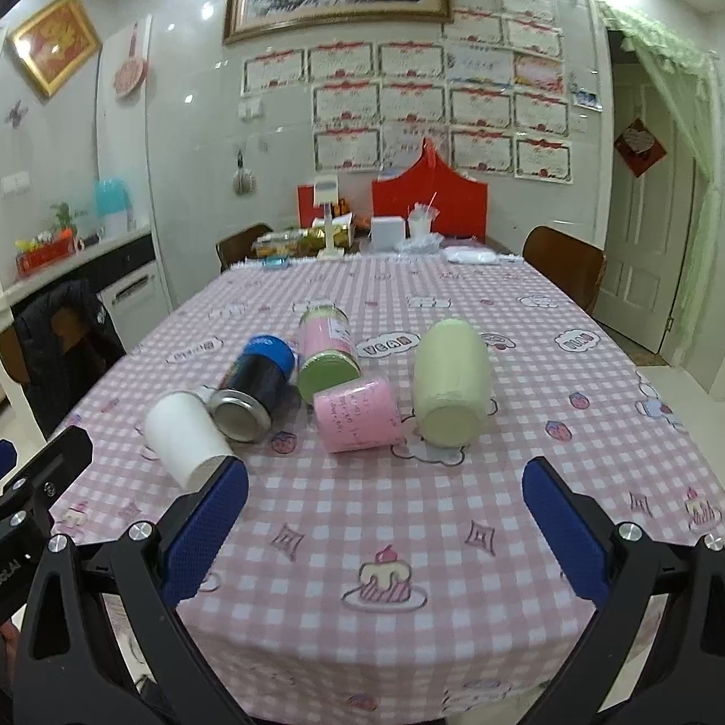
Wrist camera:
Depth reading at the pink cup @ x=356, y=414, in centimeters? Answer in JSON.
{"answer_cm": 27.9}
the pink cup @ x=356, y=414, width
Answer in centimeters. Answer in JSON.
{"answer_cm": 6.7}
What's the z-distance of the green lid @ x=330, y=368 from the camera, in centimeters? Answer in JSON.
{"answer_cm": 33.5}
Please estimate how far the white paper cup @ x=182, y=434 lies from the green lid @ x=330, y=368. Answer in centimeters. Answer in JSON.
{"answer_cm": 15.5}
